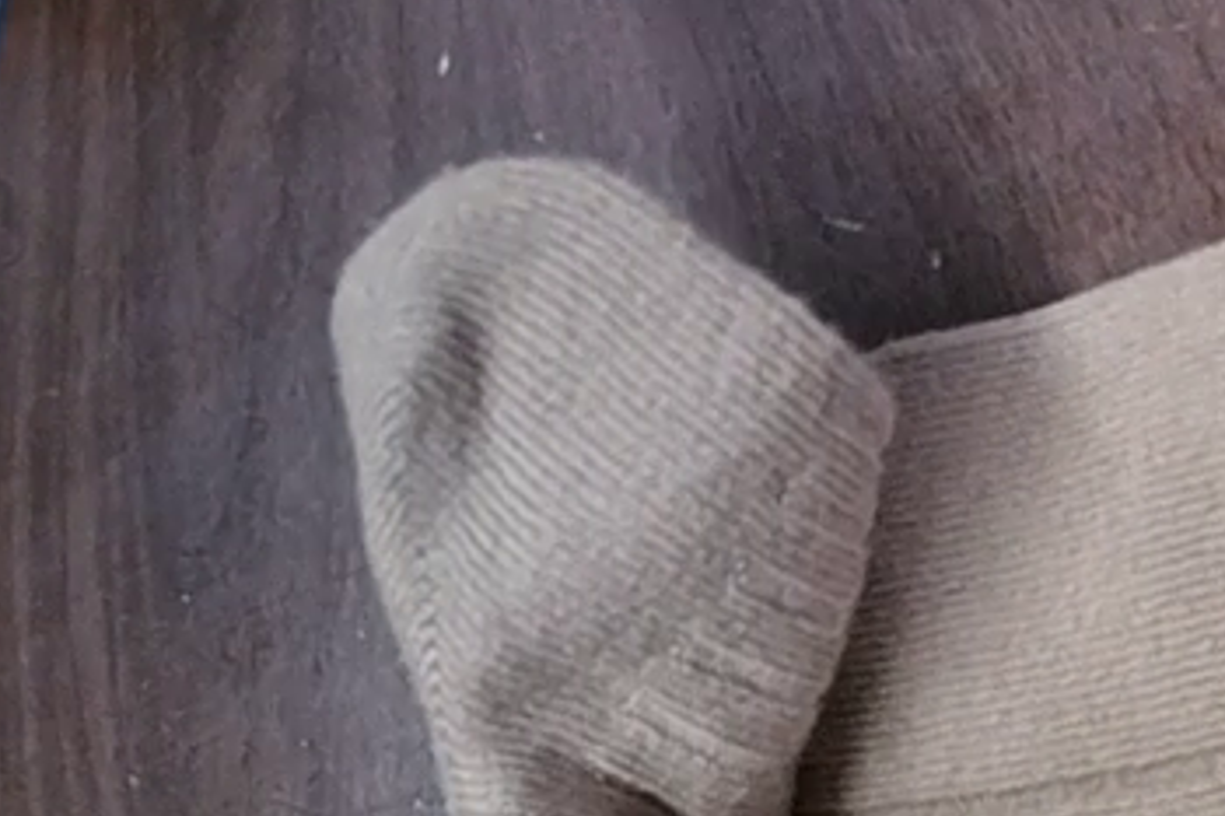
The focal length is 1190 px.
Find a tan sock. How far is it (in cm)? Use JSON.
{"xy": [614, 443], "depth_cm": 8.8}
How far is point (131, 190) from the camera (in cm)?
20.4
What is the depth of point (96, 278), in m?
0.201
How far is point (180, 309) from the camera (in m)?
0.183
